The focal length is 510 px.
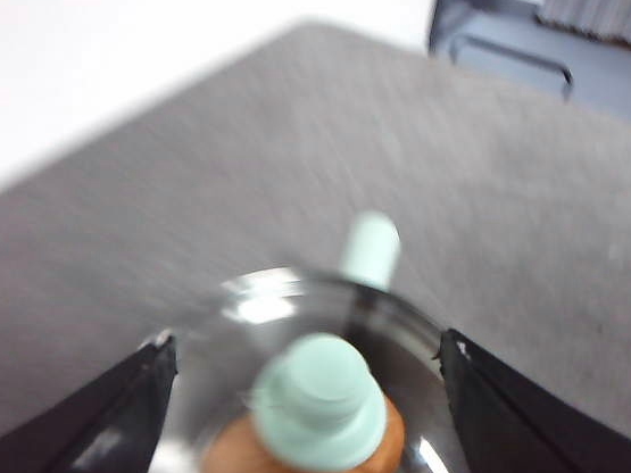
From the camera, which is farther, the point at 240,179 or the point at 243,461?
the point at 240,179

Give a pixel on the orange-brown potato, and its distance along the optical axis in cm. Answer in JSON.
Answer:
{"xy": [234, 466], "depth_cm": 21.0}

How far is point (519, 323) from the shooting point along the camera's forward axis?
44.0 cm

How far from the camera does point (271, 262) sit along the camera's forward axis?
468mm

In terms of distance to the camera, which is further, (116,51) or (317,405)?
(116,51)

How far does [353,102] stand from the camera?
2.218 feet

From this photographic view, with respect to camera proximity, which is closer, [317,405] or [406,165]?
[317,405]

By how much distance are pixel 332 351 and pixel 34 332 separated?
0.299m

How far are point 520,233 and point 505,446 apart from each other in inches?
18.27

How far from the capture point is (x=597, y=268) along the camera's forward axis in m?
0.493

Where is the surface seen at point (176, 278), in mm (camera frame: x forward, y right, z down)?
(444, -119, 36)

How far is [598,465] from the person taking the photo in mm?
71

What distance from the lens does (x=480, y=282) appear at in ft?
1.540

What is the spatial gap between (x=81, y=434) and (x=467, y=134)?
625 millimetres

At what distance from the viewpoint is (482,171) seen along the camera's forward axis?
59.1 cm

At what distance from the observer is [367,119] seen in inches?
25.67

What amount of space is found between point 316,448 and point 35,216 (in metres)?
0.401

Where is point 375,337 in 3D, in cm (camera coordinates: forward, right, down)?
(25.7, 3.0, 5.0)
